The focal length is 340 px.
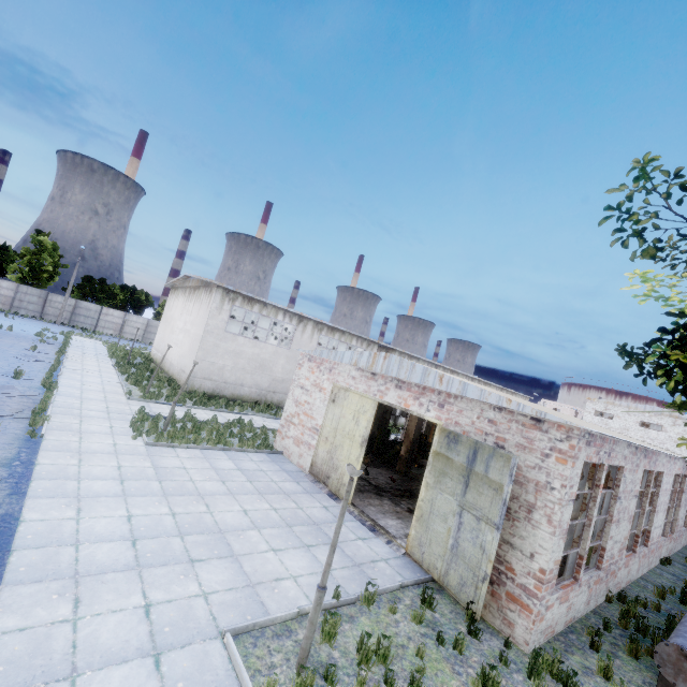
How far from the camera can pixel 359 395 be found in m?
13.5

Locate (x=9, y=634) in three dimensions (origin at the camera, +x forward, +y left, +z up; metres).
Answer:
(4.84, 4.71, -4.10)

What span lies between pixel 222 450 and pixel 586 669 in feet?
42.6

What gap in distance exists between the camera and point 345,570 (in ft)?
28.2

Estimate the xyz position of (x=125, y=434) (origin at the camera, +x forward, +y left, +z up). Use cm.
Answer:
(1348, 857, -356)

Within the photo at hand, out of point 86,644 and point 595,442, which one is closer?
point 86,644

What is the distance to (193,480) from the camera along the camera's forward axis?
11180 millimetres

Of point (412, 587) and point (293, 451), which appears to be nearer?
point (412, 587)

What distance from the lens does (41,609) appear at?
17.5 feet

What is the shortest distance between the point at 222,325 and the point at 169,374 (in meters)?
7.71

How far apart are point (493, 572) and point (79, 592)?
8.58 metres

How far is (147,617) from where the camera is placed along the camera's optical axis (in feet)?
18.8

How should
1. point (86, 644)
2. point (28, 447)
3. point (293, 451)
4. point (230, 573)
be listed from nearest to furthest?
1. point (86, 644)
2. point (230, 573)
3. point (28, 447)
4. point (293, 451)

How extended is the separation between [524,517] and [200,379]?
21.7 metres

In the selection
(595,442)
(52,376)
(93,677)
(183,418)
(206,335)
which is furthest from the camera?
(206,335)

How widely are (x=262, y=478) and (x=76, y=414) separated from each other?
8264mm

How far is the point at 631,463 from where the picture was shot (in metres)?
10.8

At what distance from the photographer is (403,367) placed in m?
11.8

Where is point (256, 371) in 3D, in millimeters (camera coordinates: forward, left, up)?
(26750, 6813, -2215)

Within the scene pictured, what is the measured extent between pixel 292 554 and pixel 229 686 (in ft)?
12.1

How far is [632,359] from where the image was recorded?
6.20 m

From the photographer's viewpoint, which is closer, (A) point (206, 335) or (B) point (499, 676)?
(B) point (499, 676)

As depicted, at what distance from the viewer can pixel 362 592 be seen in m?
7.71
